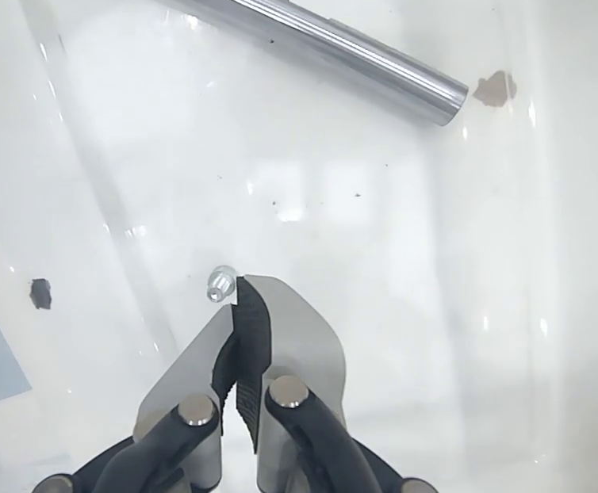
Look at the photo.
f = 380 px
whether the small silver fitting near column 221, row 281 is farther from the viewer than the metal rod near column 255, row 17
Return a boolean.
True

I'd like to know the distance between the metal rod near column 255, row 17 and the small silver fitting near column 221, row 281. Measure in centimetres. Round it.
~10 cm.

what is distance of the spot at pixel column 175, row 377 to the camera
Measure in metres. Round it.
~0.09 m.

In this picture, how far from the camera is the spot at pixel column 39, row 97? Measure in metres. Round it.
~0.15 m.

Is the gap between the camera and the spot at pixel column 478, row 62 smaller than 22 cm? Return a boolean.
True

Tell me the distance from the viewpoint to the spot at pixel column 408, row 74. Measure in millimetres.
~138 mm.

